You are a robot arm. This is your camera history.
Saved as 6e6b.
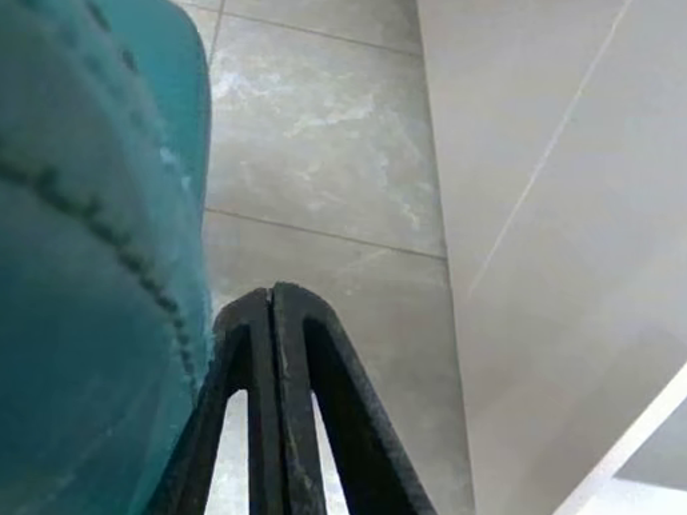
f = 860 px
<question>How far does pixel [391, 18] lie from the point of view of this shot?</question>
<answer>1.84m.</answer>
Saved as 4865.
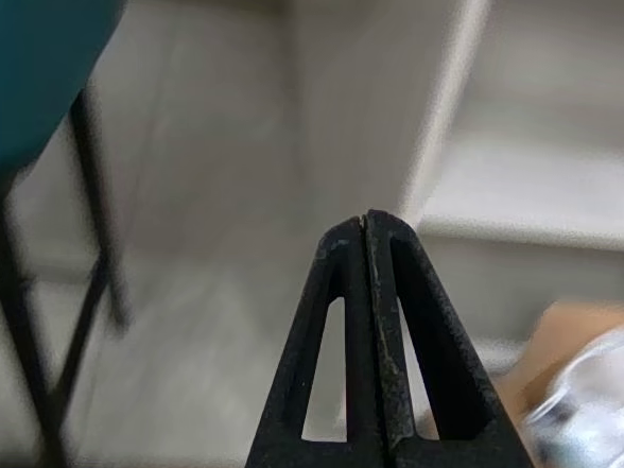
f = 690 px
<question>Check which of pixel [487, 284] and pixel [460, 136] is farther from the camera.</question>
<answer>Pixel [487, 284].</answer>
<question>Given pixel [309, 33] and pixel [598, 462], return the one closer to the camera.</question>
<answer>Pixel [598, 462].</answer>
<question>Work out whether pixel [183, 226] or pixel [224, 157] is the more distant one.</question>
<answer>Pixel [224, 157].</answer>
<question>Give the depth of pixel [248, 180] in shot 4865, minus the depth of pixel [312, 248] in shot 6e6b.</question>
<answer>0.28m.</answer>
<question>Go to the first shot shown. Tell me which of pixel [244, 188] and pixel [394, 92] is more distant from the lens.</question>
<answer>Pixel [394, 92].</answer>
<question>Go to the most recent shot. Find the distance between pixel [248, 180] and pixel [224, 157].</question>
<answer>0.11m.</answer>
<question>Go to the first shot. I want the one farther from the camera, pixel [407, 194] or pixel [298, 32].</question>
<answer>Pixel [298, 32].</answer>
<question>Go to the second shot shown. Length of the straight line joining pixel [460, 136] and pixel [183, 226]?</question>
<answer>0.69m.</answer>
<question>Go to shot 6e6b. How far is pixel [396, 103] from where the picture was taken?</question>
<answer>1.61m.</answer>
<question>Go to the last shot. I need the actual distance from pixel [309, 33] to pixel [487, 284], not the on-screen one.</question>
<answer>0.84m.</answer>
